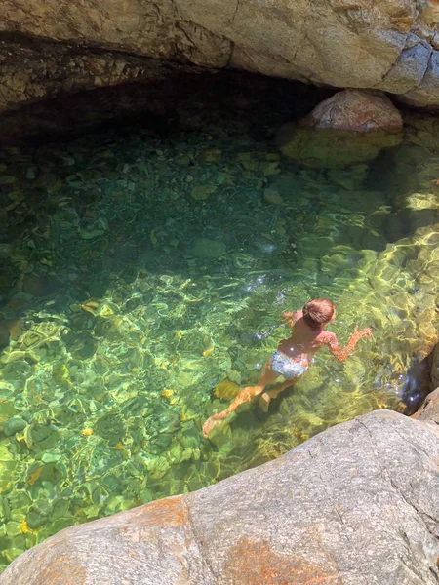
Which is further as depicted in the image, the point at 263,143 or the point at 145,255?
the point at 263,143

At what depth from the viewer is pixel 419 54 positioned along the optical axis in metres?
7.07

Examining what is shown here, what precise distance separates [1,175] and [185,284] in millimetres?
3122

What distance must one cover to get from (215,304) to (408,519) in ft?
10.5

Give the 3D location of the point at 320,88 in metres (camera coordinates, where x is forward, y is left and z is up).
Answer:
(8.70, -1.70, 3.44)

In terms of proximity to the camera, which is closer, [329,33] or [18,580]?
[18,580]

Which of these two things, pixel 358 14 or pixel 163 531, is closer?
pixel 163 531

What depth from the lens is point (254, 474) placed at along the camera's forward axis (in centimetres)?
331

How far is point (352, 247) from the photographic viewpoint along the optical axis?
631 cm

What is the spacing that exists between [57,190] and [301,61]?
12.7 feet

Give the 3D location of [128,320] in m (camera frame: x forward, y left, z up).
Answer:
(5.43, 0.96, -0.29)

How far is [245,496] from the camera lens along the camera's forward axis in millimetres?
3137

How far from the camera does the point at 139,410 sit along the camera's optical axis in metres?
4.76

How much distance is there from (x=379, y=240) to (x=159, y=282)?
2766mm

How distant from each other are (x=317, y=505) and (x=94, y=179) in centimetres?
542

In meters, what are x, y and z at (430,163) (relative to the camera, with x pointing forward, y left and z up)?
(7.61, -3.11, 1.90)

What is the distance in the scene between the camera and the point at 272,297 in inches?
225

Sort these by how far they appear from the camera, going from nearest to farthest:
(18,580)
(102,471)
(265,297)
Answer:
(18,580) < (102,471) < (265,297)

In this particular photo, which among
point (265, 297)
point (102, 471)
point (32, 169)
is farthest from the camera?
point (32, 169)

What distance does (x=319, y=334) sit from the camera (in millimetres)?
5105

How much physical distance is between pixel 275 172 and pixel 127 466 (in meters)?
4.64

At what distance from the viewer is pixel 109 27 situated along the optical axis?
7.47 m

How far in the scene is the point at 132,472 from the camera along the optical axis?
172 inches
